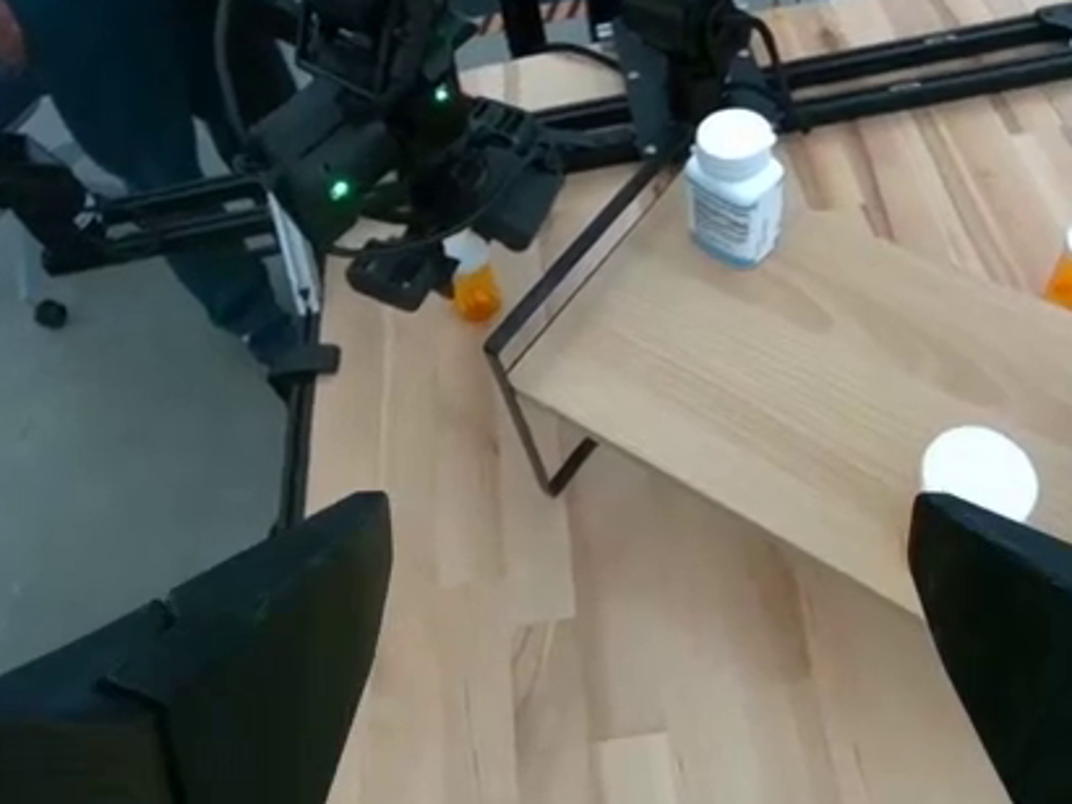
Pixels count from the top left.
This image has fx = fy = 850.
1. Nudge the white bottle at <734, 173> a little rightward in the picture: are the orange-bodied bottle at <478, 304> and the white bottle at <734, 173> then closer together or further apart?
further apart
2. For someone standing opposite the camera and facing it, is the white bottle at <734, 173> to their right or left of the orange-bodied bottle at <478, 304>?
left
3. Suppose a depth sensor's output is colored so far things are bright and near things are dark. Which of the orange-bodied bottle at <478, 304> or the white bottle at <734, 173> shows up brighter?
the orange-bodied bottle
